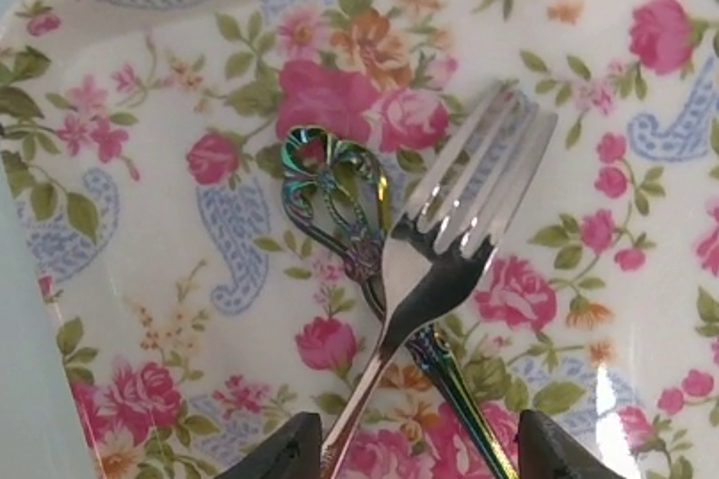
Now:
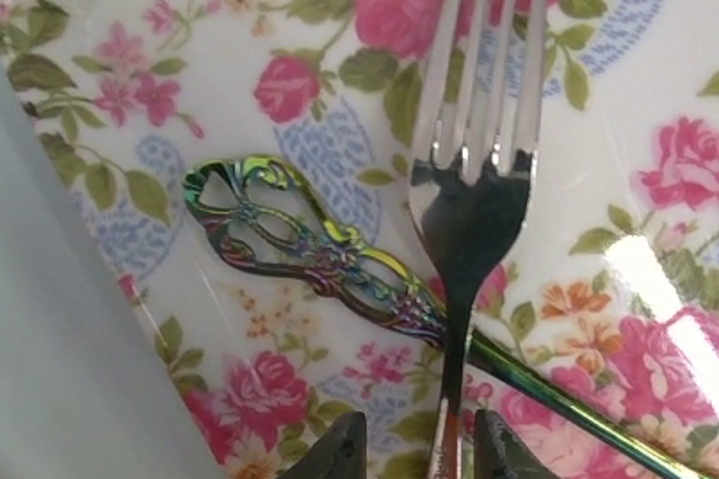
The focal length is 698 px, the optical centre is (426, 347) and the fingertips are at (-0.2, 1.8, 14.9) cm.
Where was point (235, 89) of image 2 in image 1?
[172, 149]
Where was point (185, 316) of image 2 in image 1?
[90, 319]
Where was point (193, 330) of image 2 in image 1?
[93, 332]
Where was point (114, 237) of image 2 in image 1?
[44, 244]
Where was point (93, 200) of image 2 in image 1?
[34, 211]
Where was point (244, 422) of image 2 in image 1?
[120, 417]
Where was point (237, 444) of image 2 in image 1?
[109, 434]
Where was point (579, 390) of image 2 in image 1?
[398, 452]
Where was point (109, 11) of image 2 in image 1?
[85, 66]
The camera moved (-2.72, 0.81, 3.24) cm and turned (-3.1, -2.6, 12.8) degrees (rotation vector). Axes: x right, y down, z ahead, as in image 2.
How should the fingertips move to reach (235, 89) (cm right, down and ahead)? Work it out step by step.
In image 1: (172, 149)
Lens distortion: small
Without the rotation = (172, 149) rotated by (3.1, 2.6, -12.8) degrees = (162, 170)
Shift in y = 170 - 89 = 81 px
Pixels from centre = 170 - 347 = -177 px
Depth = (focal length * move down - pixels from centre * move ahead) / shift = (698 * 0.81 - (-177) * 3.24) / 81 = (565.38 - (-573.48)) / 81 = 1138.86 / 81 = 14.1 cm
Right of the camera = (x - centre x) * depth / focal length = (235 - 426) * 14.1 / 698 = -3.9 cm
Down from the camera = (y - centre y) * depth / focal length = (89 - 347) * 14.1 / 698 = -5.2 cm
Offset = (right, down, depth) - fingertips = (-3.9, -5.2, 14.1) - (-0.2, 1.8, 14.9) = (-3.7, -7.0, -0.8) cm
If I closed now, would that point be between the fingertips? no
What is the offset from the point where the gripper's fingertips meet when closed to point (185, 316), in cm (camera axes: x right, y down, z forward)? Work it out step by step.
In image 1: (90, 319)
Lens distortion: small
Without the rotation = (90, 319) rotated by (3.1, 2.6, -12.8) degrees = (126, 353)
Shift in x = 126 - 185 = -59 px
Pixels from centre = 126 - 426 = -300 px
Depth = (focal length * move right - pixels from centre * move ahead) / shift = (698 * (-2.72) - (-300) * 3.24) / (-59) = (-1898.56 - (-972)) / (-59) = -926.56 / (-59) = 15.7 cm
Right of the camera = (x - centre x) * depth / focal length = (185 - 426) * 15.7 / 698 = -5.4 cm
Down from the camera = (y - centre y) * depth / focal length = (316 - 347) * 15.7 / 698 = -0.7 cm
Offset = (right, down, depth) - fingertips = (-5.4, -0.7, 15.7) - (-0.2, 1.8, 14.9) = (-5.2, -2.5, 0.8) cm
If I closed now, would that point be between the fingertips? no
